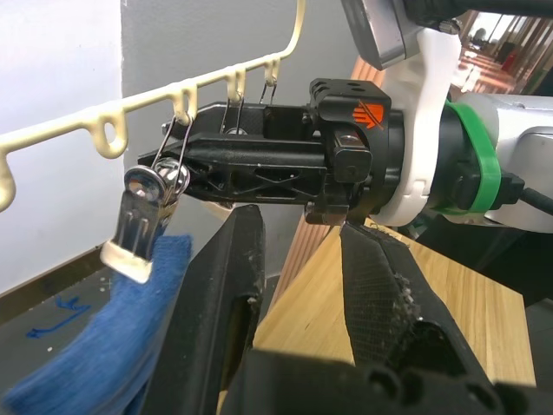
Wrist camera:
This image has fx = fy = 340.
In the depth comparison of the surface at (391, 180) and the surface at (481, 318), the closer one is the surface at (391, 180).
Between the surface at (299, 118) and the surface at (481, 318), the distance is 44.8 cm.
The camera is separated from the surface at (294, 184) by 12.7 cm.
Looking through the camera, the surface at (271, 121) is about 14.4 cm away.
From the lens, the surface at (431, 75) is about 11.6 cm away.
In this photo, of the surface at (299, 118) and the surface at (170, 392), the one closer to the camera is the surface at (170, 392).
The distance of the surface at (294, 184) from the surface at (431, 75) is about 6.0 cm.
